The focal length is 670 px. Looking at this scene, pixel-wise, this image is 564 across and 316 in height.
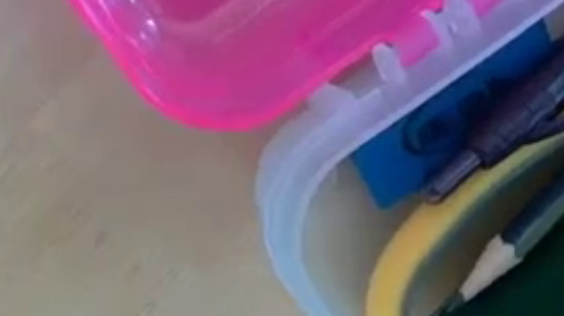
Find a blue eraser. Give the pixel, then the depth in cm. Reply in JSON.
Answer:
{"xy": [459, 112], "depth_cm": 13.7}

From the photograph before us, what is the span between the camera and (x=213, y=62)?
0.424 feet

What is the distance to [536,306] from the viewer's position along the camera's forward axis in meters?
0.124

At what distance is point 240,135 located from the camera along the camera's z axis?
0.136 meters

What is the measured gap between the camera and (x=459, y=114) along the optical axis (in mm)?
137

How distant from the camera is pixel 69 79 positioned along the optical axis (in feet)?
0.408

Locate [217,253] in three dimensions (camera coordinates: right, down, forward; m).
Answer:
(-0.014, 0.020, 0.141)

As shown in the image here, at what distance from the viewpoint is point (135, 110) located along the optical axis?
129 millimetres

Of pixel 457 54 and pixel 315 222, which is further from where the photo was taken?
pixel 315 222

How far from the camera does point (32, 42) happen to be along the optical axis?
12.1cm

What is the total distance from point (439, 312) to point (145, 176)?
66mm

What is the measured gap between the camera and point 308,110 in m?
0.129

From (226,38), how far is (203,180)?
0.028m

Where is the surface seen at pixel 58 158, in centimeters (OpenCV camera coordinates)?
(-4.3, 0.0, 12.7)

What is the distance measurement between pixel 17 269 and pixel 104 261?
0.68 inches

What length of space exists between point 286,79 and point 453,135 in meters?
0.037
